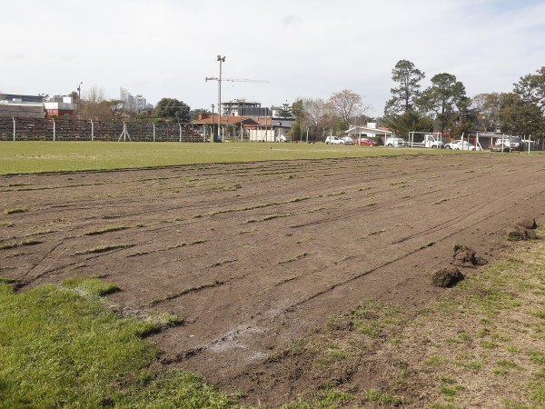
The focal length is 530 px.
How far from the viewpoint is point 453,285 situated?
6973 millimetres

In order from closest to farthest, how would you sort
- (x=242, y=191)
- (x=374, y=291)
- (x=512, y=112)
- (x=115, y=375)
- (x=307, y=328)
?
(x=115, y=375)
(x=307, y=328)
(x=374, y=291)
(x=242, y=191)
(x=512, y=112)

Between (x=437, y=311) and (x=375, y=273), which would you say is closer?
(x=437, y=311)

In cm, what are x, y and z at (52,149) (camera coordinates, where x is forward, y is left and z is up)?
(3070, 1287, 321)

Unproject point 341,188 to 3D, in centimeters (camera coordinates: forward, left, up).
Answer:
(1694, -221, 51)

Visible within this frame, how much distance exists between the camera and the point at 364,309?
5930 millimetres

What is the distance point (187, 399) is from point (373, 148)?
50.3m

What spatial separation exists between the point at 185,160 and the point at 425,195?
12.4m

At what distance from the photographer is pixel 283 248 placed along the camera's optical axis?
8.61 metres

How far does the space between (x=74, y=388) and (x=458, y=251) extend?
647cm

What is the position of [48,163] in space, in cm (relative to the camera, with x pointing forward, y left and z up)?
(2003, 854, 158)

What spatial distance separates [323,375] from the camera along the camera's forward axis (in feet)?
14.2

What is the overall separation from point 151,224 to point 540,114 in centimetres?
7995

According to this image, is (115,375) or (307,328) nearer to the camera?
(115,375)

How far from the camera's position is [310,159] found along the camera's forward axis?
2919cm

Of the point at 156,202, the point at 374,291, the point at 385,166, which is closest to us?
the point at 374,291

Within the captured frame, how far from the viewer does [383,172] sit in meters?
23.6

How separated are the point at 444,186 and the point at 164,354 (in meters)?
15.6

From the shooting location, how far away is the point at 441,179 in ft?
69.2

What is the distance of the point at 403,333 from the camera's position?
531cm

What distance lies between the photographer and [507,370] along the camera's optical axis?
4551 millimetres

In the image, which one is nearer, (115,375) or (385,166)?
(115,375)

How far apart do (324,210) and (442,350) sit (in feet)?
25.2
